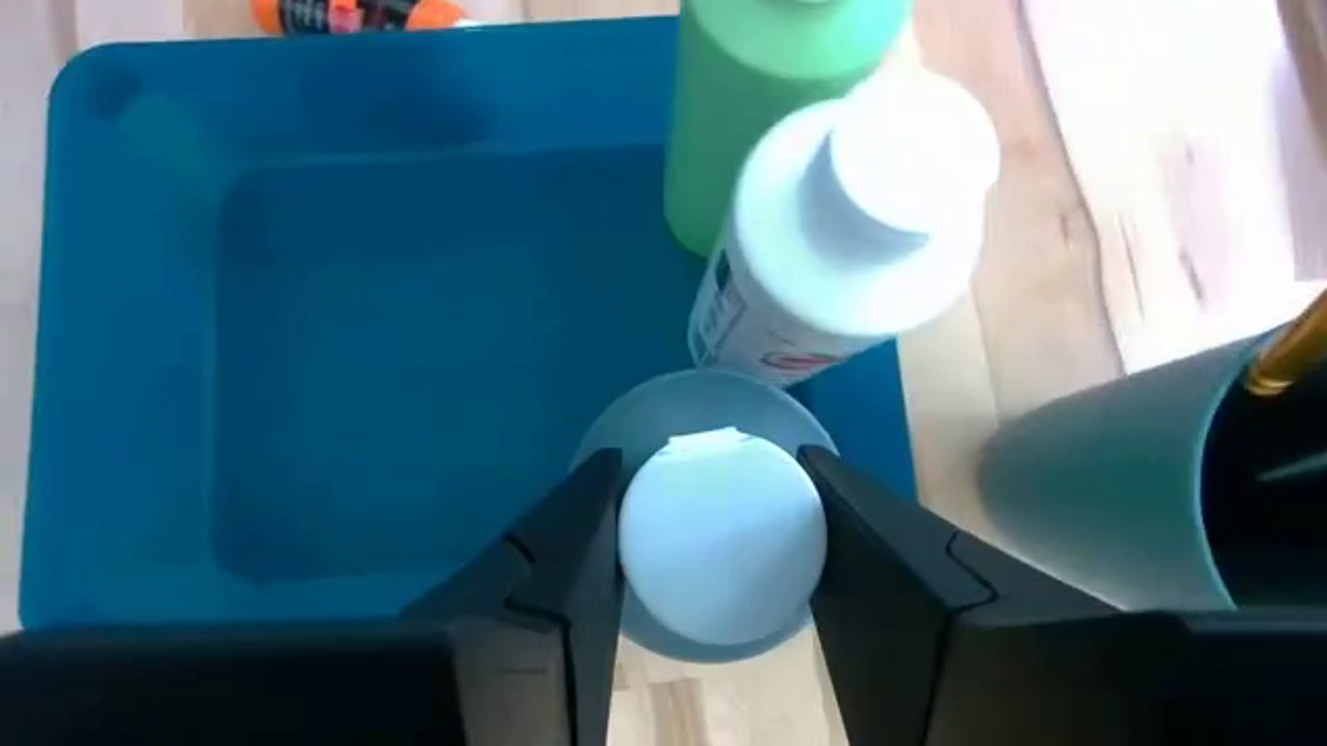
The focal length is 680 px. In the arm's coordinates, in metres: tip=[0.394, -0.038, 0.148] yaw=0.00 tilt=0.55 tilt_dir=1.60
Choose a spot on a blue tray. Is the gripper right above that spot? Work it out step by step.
Blue tray: pixel (314, 374)
Spot straight below the gripper: (726, 482)
Offset right in the picture ≈ -0.149 m
Offset up in the picture ≈ 0.045 m
Picture right, in the arm's axes = (cos(yaw), sin(yaw)) = (cos(0.00), sin(0.00)) = (1.000, 0.000)
Picture up, in the arm's axes = (-sin(yaw), cos(yaw)) = (0.000, 1.000)
Move = offset right × picture right + offset up × picture up = -0.149 × (1.000, 0.000) + 0.045 × (0.000, 1.000) = (-0.149, 0.045) m
Goal = tip + move = (0.394, -0.038) + (-0.149, 0.045) = (0.245, 0.007) m
Distance to move = √((-0.149)² + 0.045²) = 0.156 m
Lined up (within 0.02 m)? 0.156 ≥ 0.02, so no
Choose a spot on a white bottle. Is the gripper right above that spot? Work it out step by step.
White bottle: pixel (851, 231)
Spot straight below the gripper: (726, 482)
Offset right in the picture ≈ 0.022 m
Offset up in the picture ≈ 0.042 m
Picture right, in the arm's axes = (cos(yaw), sin(yaw)) = (cos(0.00), sin(0.00)) = (1.000, 0.000)
Picture up, in the arm's axes = (-sin(yaw), cos(yaw)) = (0.000, 1.000)
Move = offset right × picture right + offset up × picture up = 0.022 × (1.000, 0.000) + 0.042 × (0.000, 1.000) = (0.022, 0.042) m
Goal = tip + move = (0.394, -0.038) + (0.022, 0.042) = (0.416, 0.004) m
Distance to move = √(0.022² + 0.042²) = 0.047 m
Lined up (within 0.02 m)? 0.047 ≥ 0.02, so no
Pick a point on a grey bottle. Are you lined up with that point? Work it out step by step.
Grey bottle: pixel (720, 543)
Spot straight below the gripper: (726, 482)
Offset right in the picture ≈ -0.002 m
Offset up in the picture ≈ -0.008 m
Picture right, in the arm's axes = (cos(yaw), sin(yaw)) = (cos(0.00), sin(0.00)) = (1.000, 0.000)
Picture up, in the arm's axes = (-sin(yaw), cos(yaw)) = (0.000, 1.000)
Move = offset right × picture right + offset up × picture up = -0.002 × (1.000, 0.000) + (-0.008) × (0.000, 1.000) = (-0.002, -0.008) m
Goal = tip + move = (0.394, -0.038) + (-0.002, -0.008) = (0.392, -0.046) m
Distance to move = √((-0.002)² + (-0.008)²) = 0.008 m
Lined up (within 0.02 m)? 0.008 < 0.02, so yes
